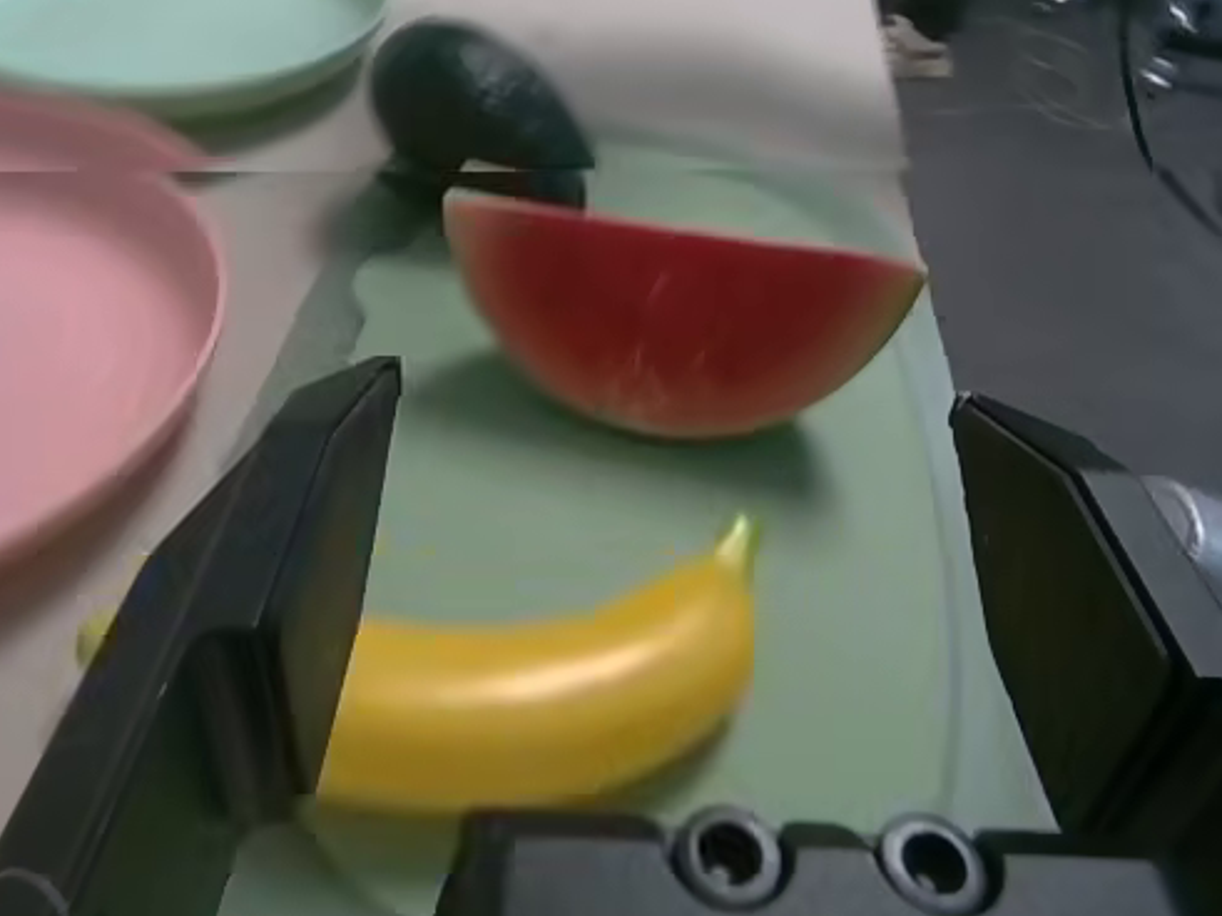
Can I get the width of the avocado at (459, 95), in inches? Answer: around 2.5 in
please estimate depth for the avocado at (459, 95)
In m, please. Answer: around 0.332 m
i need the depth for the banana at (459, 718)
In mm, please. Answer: around 179 mm
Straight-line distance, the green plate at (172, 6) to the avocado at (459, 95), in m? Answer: around 0.193 m
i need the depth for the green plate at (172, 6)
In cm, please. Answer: around 44.0 cm
